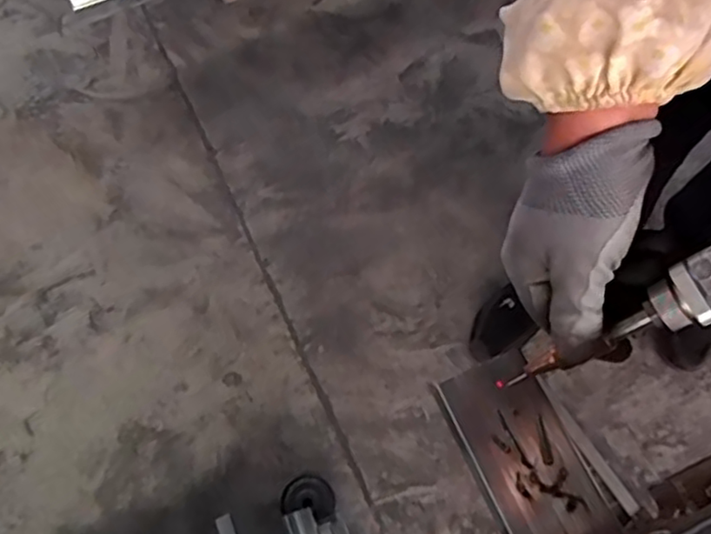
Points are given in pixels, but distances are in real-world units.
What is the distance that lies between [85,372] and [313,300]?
42.2 cm

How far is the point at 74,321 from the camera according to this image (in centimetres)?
116.5

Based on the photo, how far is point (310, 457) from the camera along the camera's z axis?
41.28 inches

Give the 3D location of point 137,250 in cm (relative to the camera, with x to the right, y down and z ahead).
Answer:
(-41.8, -3.2, 121.3)

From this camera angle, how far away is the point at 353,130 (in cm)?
128.8

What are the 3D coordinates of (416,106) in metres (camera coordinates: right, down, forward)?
(0.129, -0.338, 1.308)

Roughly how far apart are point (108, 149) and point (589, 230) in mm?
1183

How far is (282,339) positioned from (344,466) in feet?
0.803

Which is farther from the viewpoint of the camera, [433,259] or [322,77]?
[322,77]

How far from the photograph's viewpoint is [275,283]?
3.873 feet

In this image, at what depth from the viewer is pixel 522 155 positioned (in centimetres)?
125.7

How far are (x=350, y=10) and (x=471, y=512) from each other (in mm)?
1078

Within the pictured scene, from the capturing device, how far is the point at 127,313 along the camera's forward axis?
3.846 feet

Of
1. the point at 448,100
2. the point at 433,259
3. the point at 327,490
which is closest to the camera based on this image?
the point at 327,490

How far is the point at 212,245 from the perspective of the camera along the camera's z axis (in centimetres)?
121.4

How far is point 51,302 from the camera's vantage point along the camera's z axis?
1.182 metres

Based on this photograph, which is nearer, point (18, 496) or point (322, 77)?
point (18, 496)

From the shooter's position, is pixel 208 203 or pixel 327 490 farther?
pixel 208 203

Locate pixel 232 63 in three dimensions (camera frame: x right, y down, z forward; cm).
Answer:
(-27.1, -45.0, 137.3)

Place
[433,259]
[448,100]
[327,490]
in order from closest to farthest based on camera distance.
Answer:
[327,490], [433,259], [448,100]

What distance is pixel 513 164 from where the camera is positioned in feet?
4.070

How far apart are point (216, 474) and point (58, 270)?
0.495m

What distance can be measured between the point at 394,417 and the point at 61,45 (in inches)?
42.61
